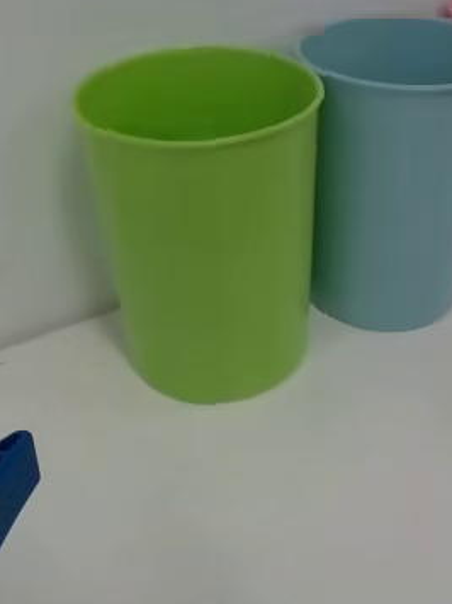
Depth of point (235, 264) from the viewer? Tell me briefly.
Point (235, 264) appears at a camera distance of 43.9 cm.

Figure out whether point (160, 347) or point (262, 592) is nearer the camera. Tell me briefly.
Depth-wise, of point (262, 592) and point (160, 347), the nearer is point (262, 592).

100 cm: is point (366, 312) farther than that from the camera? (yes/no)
no

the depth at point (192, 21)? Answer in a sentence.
Relative to the camera, point (192, 21) sits at a depth of 50.2 cm.

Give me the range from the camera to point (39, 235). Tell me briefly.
The image puts point (39, 235) at a depth of 55.1 cm.

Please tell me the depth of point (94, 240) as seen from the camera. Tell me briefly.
Point (94, 240) appears at a camera distance of 57.5 cm.

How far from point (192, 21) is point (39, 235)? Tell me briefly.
The distance separating point (39, 235) and point (192, 21) is roughly 20.8 cm.

